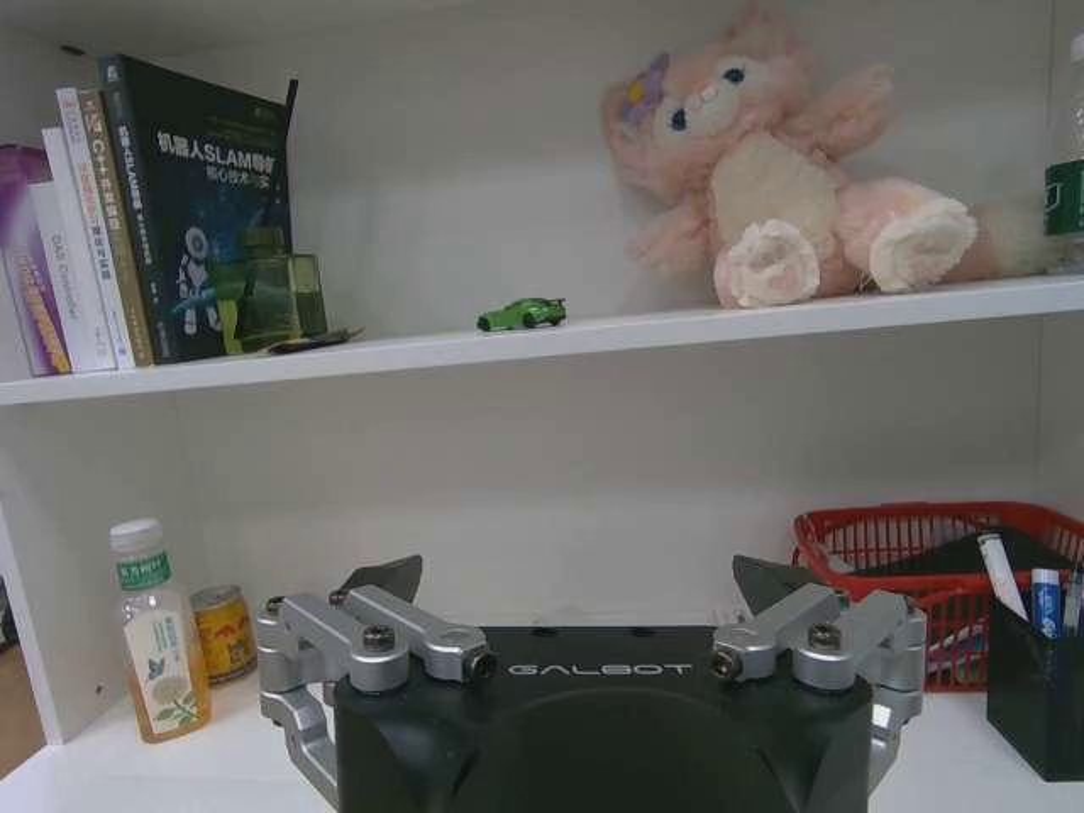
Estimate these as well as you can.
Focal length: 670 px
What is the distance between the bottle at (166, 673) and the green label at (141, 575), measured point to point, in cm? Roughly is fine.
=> About 9 cm.
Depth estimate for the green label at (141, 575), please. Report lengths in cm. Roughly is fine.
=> About 60 cm.
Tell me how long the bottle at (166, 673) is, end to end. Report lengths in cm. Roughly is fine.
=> About 21 cm.
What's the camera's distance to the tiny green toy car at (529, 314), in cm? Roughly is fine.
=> About 54 cm.
